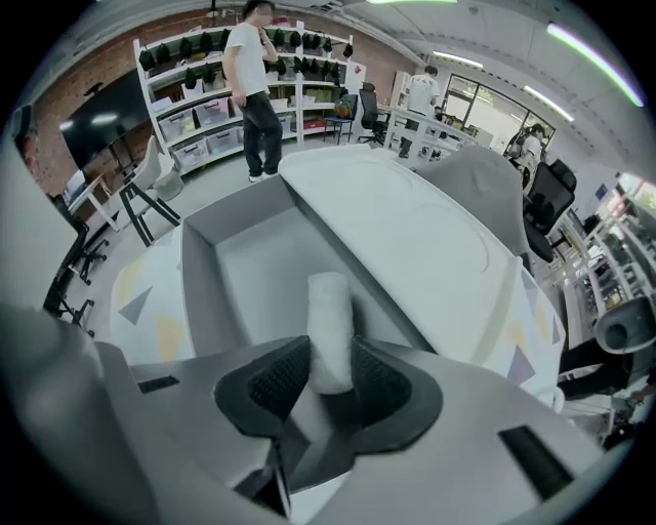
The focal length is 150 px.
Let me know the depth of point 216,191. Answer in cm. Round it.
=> 143 centimeters
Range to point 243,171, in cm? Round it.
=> 166 centimeters
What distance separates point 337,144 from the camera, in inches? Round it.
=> 91 inches
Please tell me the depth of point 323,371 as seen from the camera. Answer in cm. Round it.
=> 8 centimeters
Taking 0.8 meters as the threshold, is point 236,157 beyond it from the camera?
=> yes
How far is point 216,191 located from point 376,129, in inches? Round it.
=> 106 inches
